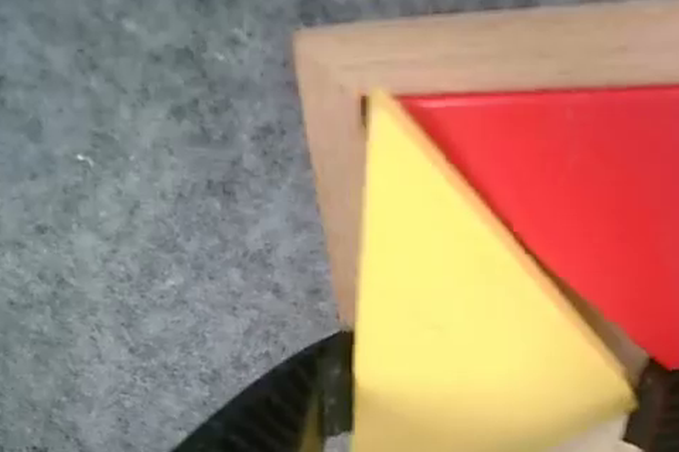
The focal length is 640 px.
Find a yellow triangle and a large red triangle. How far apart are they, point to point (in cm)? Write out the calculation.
Yellow triangle: at (443, 355), depth ≈ 11.5 cm
Large red triangle: at (655, 198), depth ≈ 10.1 cm
Difference in the image plane ≈ 4.2 cm
Depth difference = 11.5 - 10.1 = 1.4 cm
Straight-line distance = √(difference in the image plane² + depth difference²) = √(4.2² + 1.4²) = 4.4 cm
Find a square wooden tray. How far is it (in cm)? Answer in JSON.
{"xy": [327, 127], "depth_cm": 10.5}
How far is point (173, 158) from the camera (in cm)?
12.2
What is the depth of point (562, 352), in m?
0.11
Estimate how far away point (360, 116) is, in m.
0.10
